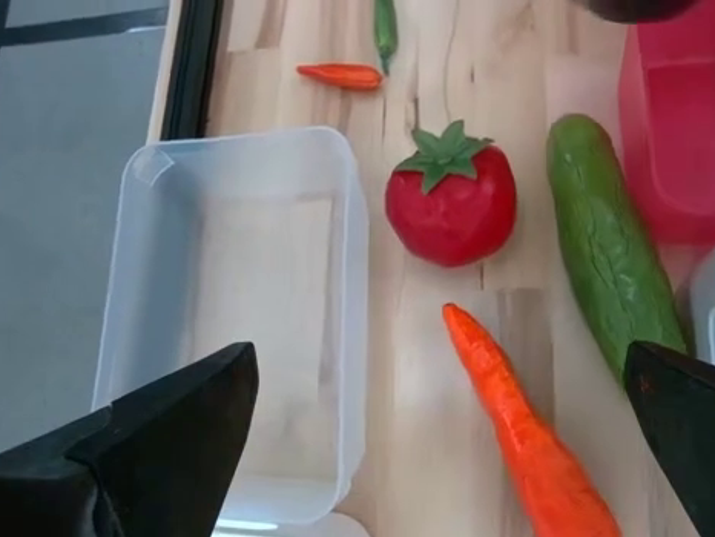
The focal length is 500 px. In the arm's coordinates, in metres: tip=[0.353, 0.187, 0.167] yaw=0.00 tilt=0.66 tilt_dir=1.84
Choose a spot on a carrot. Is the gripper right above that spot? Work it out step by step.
Carrot: at (522, 438)
Where the gripper would land: (479, 402)
Error right in the image ≈ 0.020 m
Error up in the image ≈ -0.017 m
Image right, in the arm's axes = (cos(yaw), sin(yaw)) = (cos(0.00), sin(0.00)) = (1.000, 0.000)
Image up, in the arm's axes = (-sin(yaw), cos(yaw)) = (0.000, 1.000)
Move = error right × image right + error up × image up = 0.020 × (1.000, 0.000) + (-0.017) × (0.000, 1.000) = (0.020, -0.017) m
Goal = tip + move = (0.353, 0.187) + (0.020, -0.017) = (0.373, 0.170) m
Distance to move = √(0.020² + (-0.017)²) = 0.026 m
Lined up (within 0.02 m)? 0.026 ≥ 0.02, so no
